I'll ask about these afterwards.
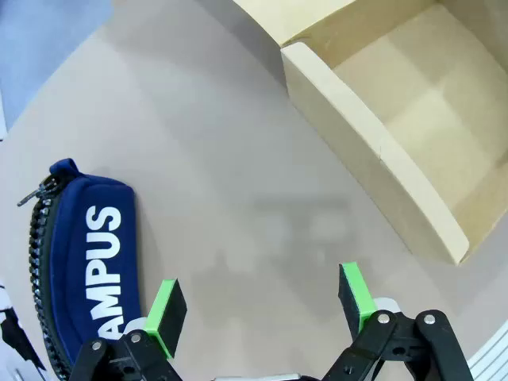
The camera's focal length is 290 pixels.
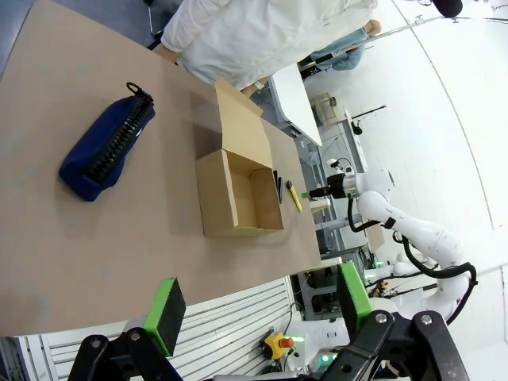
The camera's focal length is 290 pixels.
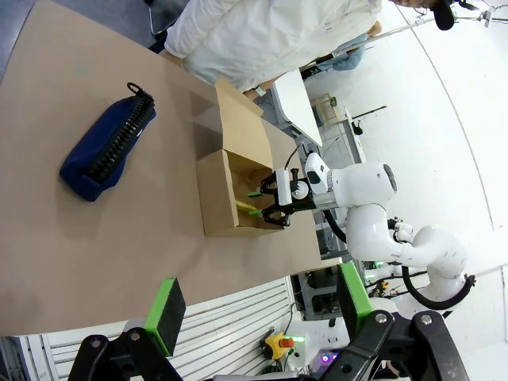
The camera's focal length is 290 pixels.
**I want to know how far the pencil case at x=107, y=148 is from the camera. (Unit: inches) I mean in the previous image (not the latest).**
14

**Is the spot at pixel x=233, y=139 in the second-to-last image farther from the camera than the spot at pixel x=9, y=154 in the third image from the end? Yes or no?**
Yes.

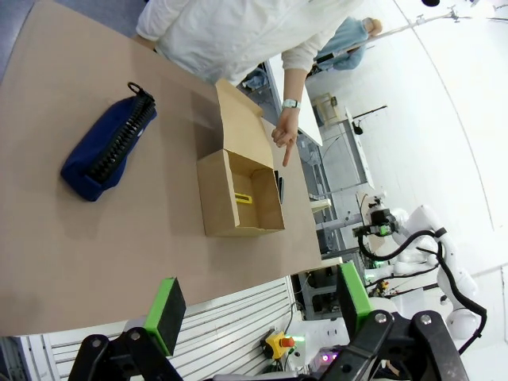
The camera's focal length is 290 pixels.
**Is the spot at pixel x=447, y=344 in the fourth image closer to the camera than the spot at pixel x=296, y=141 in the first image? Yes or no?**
Yes.

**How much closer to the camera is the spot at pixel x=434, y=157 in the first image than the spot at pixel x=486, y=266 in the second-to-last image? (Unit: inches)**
112

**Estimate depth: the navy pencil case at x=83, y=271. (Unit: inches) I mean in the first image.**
8

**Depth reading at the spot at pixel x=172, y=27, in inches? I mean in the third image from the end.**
28

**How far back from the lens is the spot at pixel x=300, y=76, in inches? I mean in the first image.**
7

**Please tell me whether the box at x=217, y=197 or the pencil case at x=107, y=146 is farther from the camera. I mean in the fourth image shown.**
box

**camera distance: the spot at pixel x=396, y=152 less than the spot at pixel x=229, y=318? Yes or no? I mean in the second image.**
No.

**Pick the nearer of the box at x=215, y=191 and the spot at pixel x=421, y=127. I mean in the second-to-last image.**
box at x=215, y=191

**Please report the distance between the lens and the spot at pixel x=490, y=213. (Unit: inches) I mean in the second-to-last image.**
123

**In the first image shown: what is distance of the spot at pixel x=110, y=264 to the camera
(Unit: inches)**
9

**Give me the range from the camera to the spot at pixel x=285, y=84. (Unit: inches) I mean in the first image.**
10

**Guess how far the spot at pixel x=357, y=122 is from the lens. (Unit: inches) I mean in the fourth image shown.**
169

